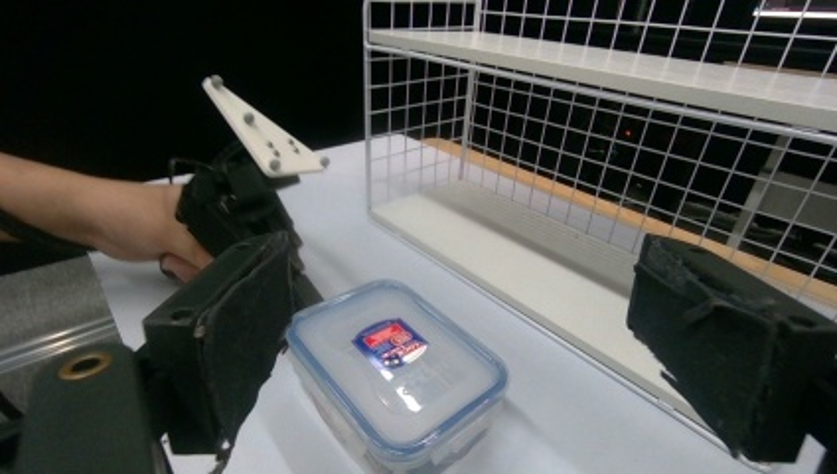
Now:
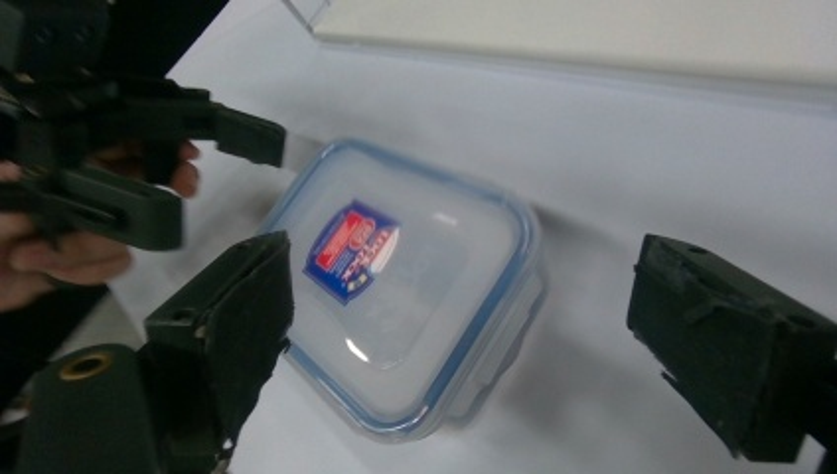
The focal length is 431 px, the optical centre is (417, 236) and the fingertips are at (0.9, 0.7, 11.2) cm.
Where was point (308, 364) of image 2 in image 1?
[339, 393]
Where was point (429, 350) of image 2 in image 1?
[430, 415]
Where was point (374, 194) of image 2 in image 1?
[414, 321]
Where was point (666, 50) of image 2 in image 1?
[585, 334]
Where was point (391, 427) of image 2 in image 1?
[393, 450]
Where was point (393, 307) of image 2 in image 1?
[413, 384]
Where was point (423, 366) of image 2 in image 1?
[424, 422]
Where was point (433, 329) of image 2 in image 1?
[435, 405]
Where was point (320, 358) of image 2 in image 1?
[350, 393]
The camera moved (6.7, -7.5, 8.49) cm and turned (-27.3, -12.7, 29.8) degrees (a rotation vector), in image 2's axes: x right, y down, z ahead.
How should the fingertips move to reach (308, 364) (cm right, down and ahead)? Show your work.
Same point in image 1: (339, 393)
Lens distortion: small
With the camera's turn undone = (339, 393) rotated by (27.3, 12.7, -29.8) degrees = (466, 181)
Parallax in y = 181 - 364 = -183 px
Pixels from centre = 181 - 236 = -55 px
Depth = (focal length * move down - pixels from centre * move ahead) / parallax = (431 * (-7.5) - (-55) * 8.49) / (-183) = (-3232.5 - (-466.95)) / (-183) = -2765.55 / (-183) = 15.1 cm
Right of the camera = (x - centre x) * depth / focal length = (308 - 417) * 15.1 / 431 = -3.8 cm
Down from the camera = (y - centre y) * depth / focal length = (364 - 236) * 15.1 / 431 = 4.5 cm
Offset = (right, down, depth) - fingertips = (-3.8, 4.5, 15.1) - (0.9, 0.7, 11.2) = (-4.7, 3.8, 3.9) cm
Between the fingers? no
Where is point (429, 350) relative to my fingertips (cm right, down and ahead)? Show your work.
Same point in image 1: (430, 415)
Lens distortion: small
With the camera's turn undone = (430, 415) rotated by (27.3, 12.7, -29.8) degrees = (556, 157)
Parallax in y = 157 - 350 = -193 px
Pixels from centre = 157 - 236 = -79 px
Depth = (focal length * move down - pixels from centre * move ahead) / parallax = (431 * (-7.5) - (-79) * 8.49) / (-193) = (-3232.5 - (-670.71)) / (-193) = -2561.79 / (-193) = 13.3 cm
Right of the camera = (x - centre x) * depth / focal length = (429 - 417) * 13.3 / 431 = 0.4 cm
Down from the camera = (y - centre y) * depth / focal length = (350 - 236) * 13.3 / 431 = 3.5 cm
Offset = (right, down, depth) - fingertips = (0.4, 3.5, 13.3) - (0.9, 0.7, 11.2) = (-0.5, 2.8, 2.1) cm
Between the fingers? no
